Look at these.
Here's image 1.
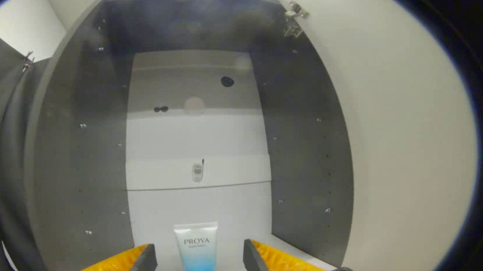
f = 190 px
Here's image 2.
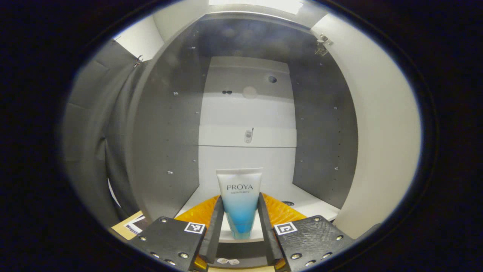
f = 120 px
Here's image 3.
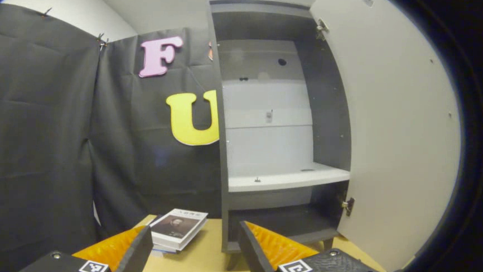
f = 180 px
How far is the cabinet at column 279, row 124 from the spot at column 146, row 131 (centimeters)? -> around 70.3 cm
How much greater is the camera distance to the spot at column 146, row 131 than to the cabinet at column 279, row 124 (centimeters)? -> around 16.4 cm
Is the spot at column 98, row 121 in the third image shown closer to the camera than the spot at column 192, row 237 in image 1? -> no
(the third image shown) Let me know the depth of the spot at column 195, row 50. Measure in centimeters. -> around 98.8 cm
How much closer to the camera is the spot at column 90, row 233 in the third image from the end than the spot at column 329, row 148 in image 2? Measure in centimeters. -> 9.9 cm
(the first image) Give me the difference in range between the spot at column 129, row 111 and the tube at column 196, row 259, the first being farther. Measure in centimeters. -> around 26.7 cm
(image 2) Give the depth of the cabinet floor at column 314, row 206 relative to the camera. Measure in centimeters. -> around 22.6 cm
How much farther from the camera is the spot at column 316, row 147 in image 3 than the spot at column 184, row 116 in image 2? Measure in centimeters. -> 44.3 cm
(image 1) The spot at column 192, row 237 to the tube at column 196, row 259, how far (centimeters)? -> around 3.3 cm
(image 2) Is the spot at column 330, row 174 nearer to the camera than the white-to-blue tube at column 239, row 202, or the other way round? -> the white-to-blue tube at column 239, row 202
